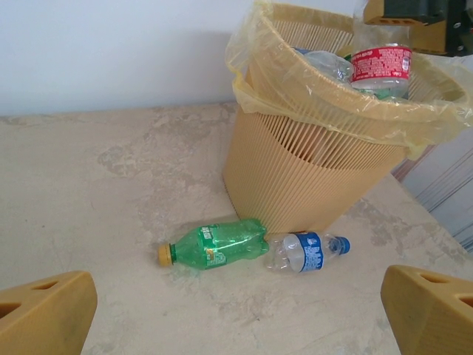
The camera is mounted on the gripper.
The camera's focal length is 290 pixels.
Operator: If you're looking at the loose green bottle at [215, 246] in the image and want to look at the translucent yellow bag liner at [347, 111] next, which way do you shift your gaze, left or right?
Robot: right
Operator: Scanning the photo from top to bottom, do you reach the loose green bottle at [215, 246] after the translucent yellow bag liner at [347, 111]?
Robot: yes
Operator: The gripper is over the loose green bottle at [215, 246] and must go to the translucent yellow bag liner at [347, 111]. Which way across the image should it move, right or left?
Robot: right
